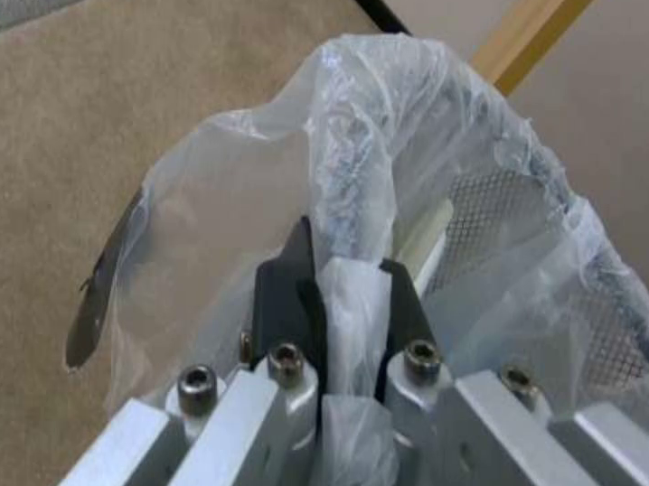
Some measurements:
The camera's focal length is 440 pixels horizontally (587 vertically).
Prompt: What depth does the camera see the trash bin @ column 484, row 219 at?
1) 20.5 cm
2) 12.7 cm
Response: 1)

Prompt: For this image, determine the depth of the point at column 434, row 78.
1) 10.9 cm
2) 16.1 cm
3) 23.7 cm
Response: 2)

Prompt: What's the camera's distance to the point at column 79, row 89?
1) 95.7 cm
2) 19.4 cm
3) 33.1 cm
4) 56.3 cm
Response: 4)

Prompt: Which is nearer to the camera, would you say: the point at column 51, row 88 or the point at column 335, row 164?
1) the point at column 335, row 164
2) the point at column 51, row 88
Response: 1)

